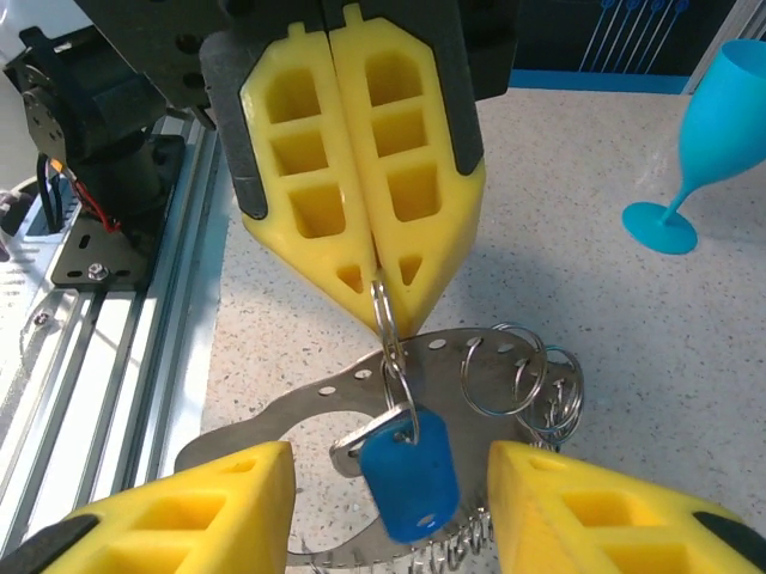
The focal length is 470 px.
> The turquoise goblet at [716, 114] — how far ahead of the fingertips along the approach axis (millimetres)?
Approximately 312 millimetres.
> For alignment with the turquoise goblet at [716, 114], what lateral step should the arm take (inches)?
9.9 inches to the right.
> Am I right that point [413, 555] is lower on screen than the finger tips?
Yes.
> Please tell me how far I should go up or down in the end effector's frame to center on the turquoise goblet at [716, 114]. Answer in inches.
1.5 inches up.
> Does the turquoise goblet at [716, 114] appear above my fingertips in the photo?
Yes.
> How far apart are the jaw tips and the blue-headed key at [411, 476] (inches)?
Approximately 0.4 inches.
